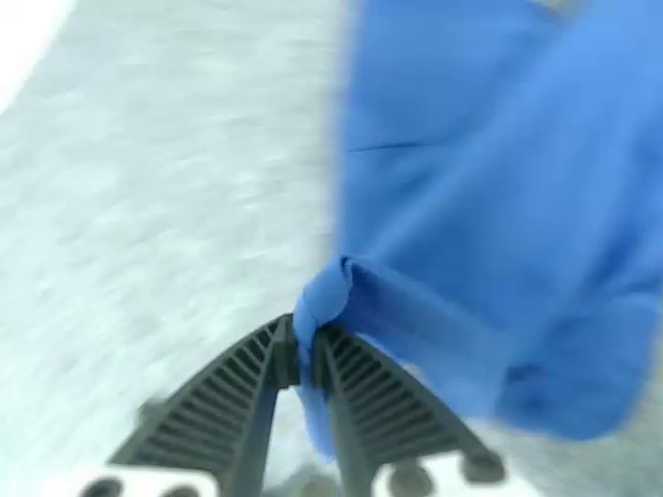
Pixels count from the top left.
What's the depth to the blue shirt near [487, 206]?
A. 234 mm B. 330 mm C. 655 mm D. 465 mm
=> A. 234 mm
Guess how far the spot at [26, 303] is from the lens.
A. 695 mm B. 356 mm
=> B. 356 mm
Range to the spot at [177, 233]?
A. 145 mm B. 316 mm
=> B. 316 mm
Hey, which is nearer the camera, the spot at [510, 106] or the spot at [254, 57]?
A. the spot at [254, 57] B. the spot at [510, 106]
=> B. the spot at [510, 106]
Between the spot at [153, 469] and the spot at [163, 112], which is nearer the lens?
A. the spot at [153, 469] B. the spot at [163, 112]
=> A. the spot at [153, 469]
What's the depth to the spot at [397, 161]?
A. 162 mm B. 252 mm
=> B. 252 mm
